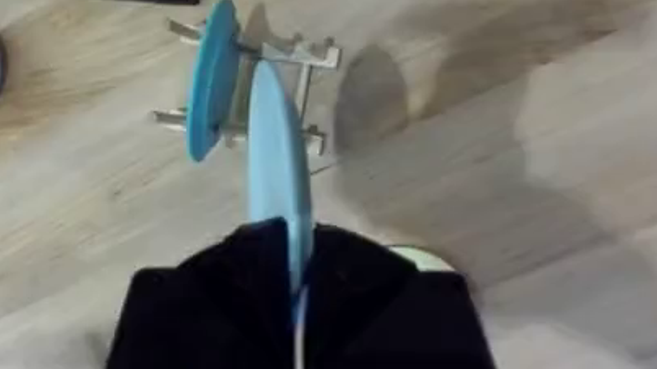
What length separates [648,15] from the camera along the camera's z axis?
42.7cm

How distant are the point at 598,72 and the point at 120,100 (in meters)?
0.37

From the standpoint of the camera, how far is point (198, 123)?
1.225 ft

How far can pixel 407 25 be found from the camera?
452 millimetres

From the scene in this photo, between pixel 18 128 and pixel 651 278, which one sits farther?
pixel 18 128

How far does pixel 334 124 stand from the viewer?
0.47 m

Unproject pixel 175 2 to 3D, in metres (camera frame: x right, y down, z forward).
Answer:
(-0.122, -0.145, 0.469)

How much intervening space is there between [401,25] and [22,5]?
32.3cm

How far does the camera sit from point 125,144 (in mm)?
496

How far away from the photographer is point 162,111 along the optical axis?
485 millimetres

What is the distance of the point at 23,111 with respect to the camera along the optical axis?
50.8 centimetres

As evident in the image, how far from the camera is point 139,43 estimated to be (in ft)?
1.59

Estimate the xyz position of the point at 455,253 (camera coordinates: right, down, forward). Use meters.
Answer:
(0.095, 0.053, 0.461)

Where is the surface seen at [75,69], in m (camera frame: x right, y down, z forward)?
(-0.215, -0.098, 0.497)

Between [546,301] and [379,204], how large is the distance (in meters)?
0.14

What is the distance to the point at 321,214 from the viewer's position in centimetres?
47.4

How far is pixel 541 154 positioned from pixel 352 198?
0.14 metres

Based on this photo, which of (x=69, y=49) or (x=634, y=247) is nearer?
(x=634, y=247)

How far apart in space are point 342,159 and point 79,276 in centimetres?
25.5

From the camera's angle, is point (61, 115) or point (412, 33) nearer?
point (412, 33)

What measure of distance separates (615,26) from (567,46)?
33 mm
